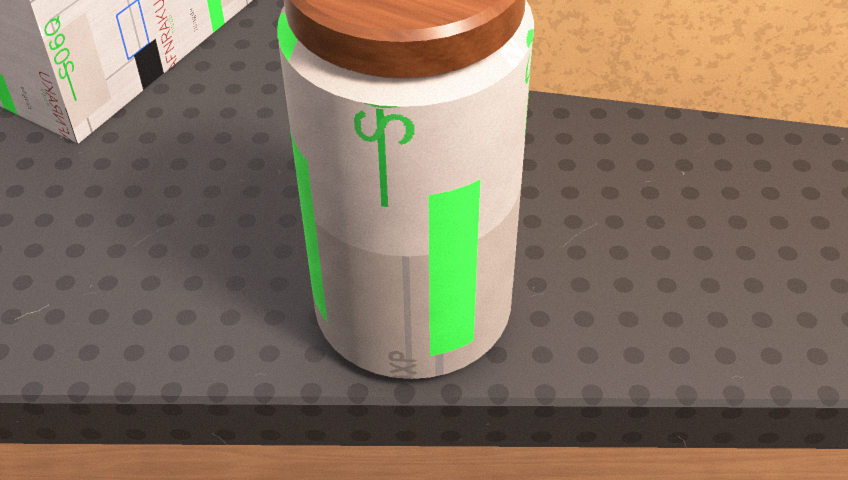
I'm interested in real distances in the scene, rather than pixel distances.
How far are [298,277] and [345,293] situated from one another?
65mm

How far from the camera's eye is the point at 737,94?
17.56 inches

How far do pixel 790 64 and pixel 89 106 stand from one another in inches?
11.26

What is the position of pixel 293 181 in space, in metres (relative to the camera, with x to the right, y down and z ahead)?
(-0.052, -0.023, 0.429)

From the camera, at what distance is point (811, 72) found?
16.97 inches

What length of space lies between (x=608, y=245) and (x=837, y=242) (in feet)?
0.284

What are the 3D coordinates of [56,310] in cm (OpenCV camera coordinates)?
(-13.3, 2.5, 38.6)

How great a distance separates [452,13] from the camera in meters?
0.262

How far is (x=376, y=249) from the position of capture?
0.311m

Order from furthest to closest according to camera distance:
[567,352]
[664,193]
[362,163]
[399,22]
[664,193] > [567,352] > [362,163] > [399,22]

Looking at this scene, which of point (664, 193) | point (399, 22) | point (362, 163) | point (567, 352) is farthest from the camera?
point (664, 193)

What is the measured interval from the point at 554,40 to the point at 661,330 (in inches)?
5.35

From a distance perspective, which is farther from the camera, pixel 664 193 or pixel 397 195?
pixel 664 193

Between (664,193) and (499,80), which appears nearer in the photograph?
(499,80)

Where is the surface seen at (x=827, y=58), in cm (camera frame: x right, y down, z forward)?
(16.0, -7.2, 42.5)

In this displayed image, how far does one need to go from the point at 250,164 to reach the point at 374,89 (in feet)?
0.580

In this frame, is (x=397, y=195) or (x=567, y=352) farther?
(x=567, y=352)

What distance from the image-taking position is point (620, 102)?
1.508 ft

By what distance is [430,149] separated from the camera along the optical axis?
28.1 centimetres

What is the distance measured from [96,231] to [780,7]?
27.7cm

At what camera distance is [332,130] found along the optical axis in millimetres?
283

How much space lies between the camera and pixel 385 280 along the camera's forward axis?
12.63 inches

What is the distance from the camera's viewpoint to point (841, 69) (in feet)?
1.402
